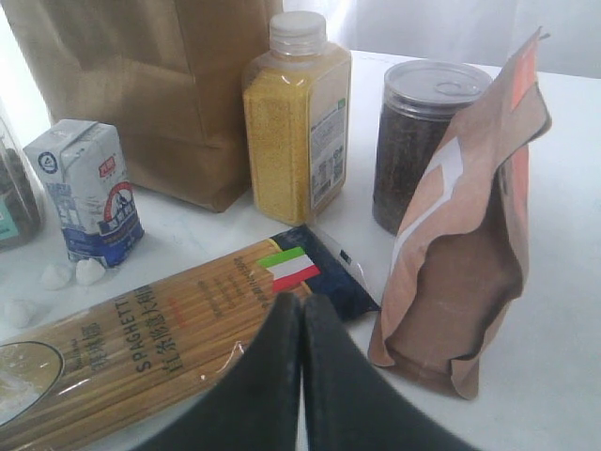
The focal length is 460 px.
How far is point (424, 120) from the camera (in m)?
0.309
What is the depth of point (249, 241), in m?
0.376
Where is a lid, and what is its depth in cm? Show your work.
Position in the image: (297, 32)
Edge pixels: (269, 33), (326, 33)
Size in the image = 326 − 269 = 57 px
Physical size ≈ 4.1 cm
Distance from the camera = focal length × physical size / size in the image = 460 × 4.1 / 57 = 33.1 cm
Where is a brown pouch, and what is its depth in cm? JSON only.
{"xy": [460, 256], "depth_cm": 22.0}
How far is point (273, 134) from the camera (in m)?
0.342
